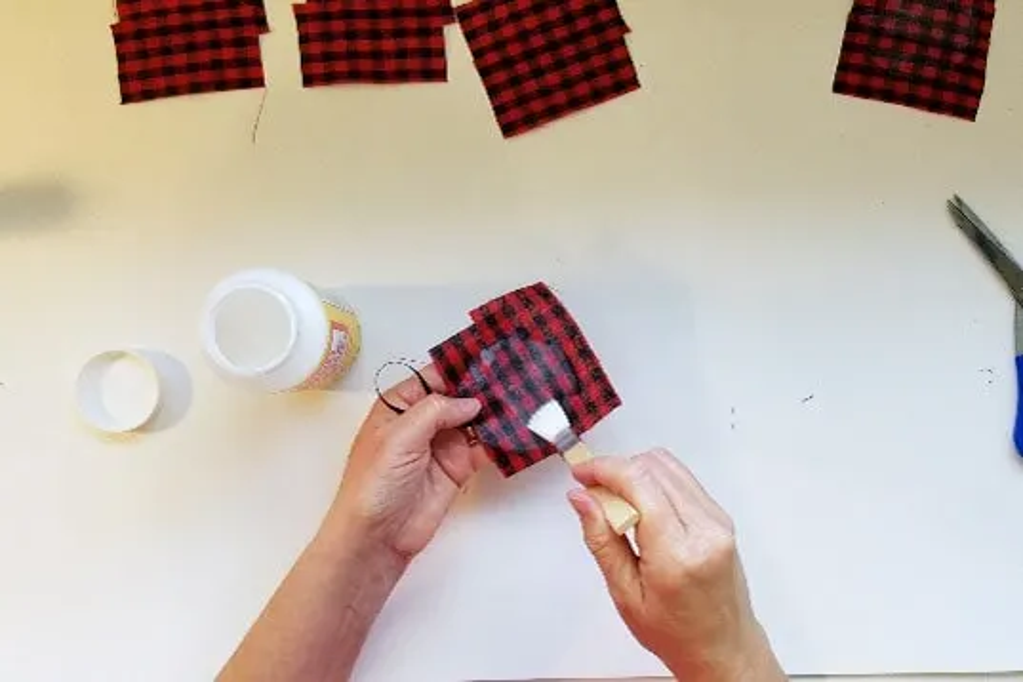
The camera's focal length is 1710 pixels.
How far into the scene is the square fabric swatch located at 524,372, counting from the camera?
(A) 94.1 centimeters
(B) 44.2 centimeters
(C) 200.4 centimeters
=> A
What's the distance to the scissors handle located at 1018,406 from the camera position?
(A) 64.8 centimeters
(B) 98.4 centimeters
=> B
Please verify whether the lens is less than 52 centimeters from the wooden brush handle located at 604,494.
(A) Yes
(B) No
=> B
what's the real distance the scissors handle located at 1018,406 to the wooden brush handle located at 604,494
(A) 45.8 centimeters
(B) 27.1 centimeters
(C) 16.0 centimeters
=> B
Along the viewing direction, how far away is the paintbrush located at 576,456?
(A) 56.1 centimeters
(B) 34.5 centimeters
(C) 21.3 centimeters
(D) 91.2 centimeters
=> D
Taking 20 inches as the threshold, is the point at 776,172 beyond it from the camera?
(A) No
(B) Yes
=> B
